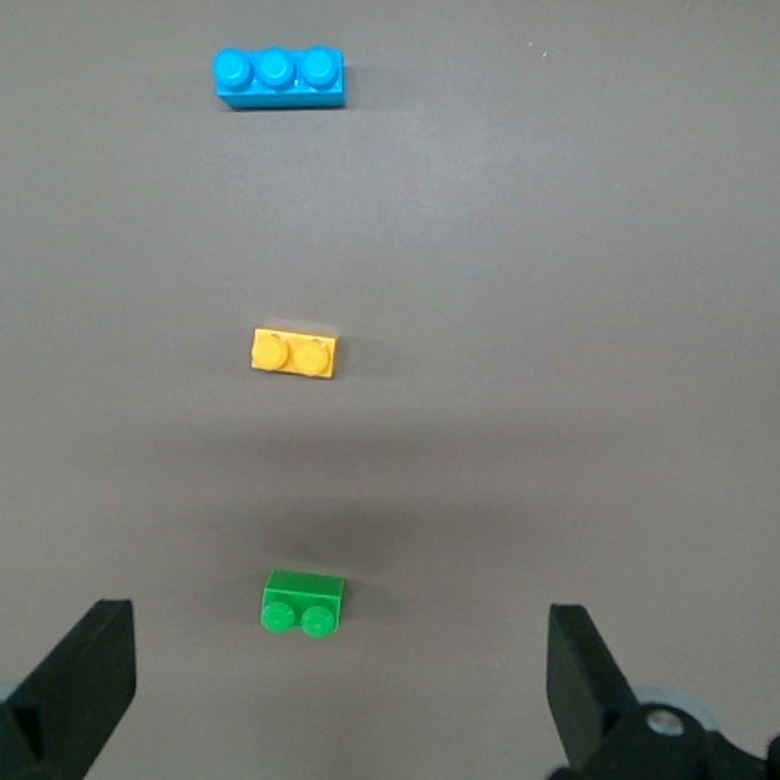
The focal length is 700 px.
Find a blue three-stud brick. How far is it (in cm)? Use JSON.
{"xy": [252, 78], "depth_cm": 52.1}
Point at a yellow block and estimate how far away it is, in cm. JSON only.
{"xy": [277, 350], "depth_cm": 53.4}
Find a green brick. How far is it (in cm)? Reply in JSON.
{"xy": [301, 599], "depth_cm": 56.4}
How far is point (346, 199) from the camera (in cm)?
56.5
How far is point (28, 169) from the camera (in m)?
0.563
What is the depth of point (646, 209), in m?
0.564
